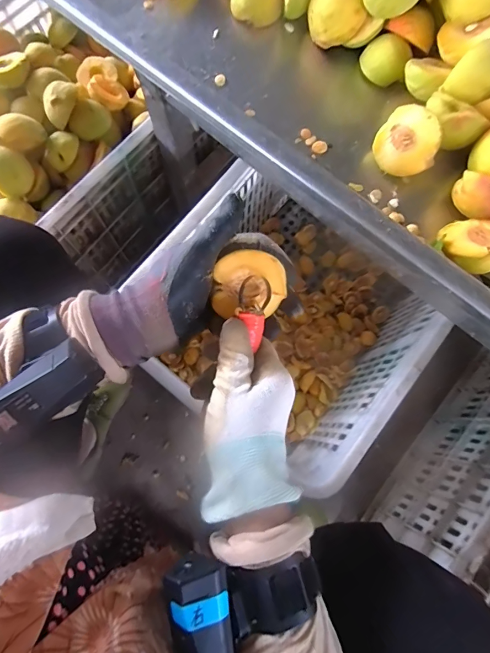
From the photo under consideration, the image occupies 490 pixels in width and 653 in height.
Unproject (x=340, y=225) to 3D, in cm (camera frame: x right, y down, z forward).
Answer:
(10.4, -11.0, 41.2)

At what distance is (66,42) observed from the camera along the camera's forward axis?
2.151ft

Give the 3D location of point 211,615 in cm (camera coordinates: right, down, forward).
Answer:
(-1.9, 16.4, 21.3)

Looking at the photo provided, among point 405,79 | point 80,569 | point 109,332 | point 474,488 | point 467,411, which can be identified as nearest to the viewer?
point 80,569

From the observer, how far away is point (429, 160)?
0.37 meters

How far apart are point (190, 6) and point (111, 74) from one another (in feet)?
0.66

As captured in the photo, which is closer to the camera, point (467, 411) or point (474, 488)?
point (474, 488)

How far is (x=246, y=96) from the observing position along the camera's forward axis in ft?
1.36

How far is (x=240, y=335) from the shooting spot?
27.5 centimetres

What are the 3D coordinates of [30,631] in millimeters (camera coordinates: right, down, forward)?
(-96, 137, 169)

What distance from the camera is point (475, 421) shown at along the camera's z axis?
0.62 meters

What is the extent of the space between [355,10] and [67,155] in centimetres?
41.5

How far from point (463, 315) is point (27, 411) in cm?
39.1

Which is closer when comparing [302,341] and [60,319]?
[60,319]

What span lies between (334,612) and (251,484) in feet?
0.57

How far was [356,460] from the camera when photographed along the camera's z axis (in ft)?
1.44

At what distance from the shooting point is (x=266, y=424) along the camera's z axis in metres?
0.25

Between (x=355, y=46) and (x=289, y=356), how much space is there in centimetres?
45.3

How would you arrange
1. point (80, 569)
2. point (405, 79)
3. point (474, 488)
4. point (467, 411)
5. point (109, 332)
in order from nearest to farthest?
point (80, 569)
point (109, 332)
point (405, 79)
point (474, 488)
point (467, 411)

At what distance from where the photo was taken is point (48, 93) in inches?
20.78

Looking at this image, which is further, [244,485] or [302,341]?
[302,341]

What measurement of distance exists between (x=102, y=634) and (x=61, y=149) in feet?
1.90

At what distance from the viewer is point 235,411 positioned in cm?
25.1
